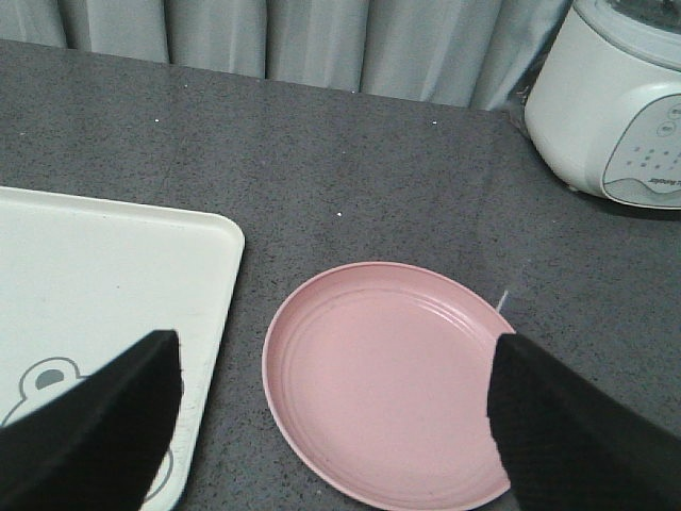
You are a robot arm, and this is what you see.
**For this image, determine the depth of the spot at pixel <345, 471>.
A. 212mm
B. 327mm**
B.

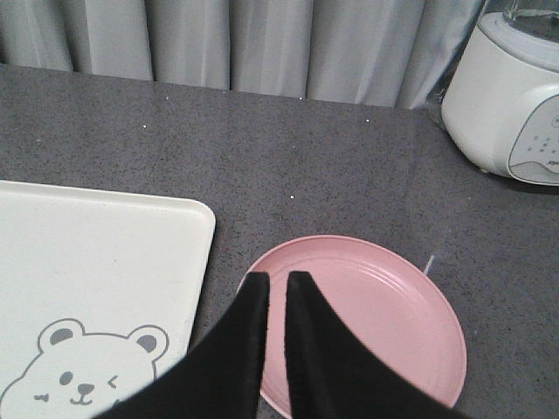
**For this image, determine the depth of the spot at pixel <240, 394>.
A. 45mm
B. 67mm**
B.

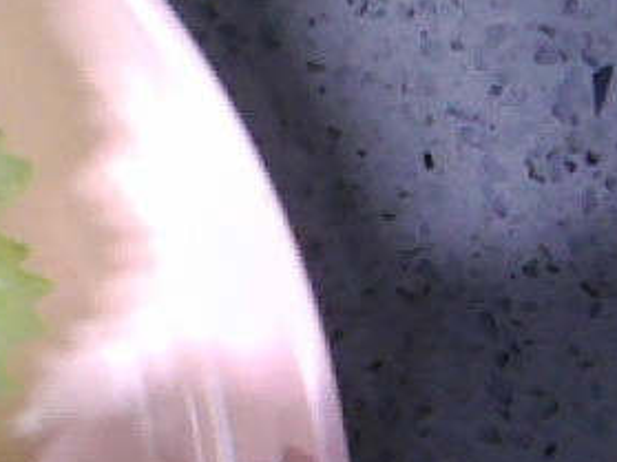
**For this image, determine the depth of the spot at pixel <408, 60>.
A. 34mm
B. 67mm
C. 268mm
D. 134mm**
D.

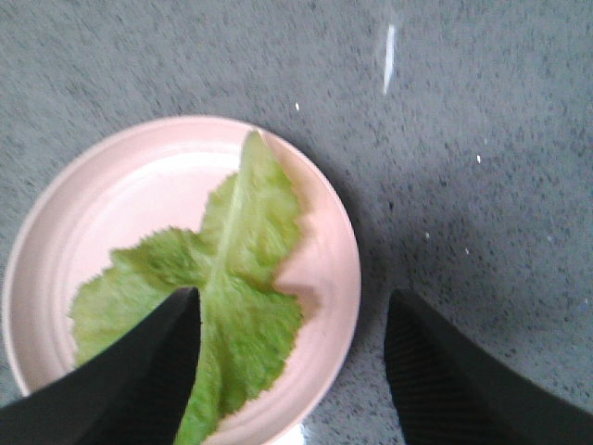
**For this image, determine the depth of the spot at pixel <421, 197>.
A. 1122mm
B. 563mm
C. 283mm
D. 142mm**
C.

